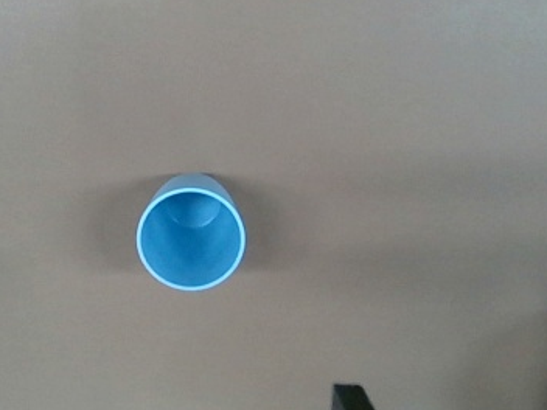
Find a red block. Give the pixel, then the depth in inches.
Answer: not in this picture
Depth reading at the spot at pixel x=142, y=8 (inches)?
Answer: around 19.0 inches
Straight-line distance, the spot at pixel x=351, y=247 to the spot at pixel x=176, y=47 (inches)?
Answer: around 9.4 inches
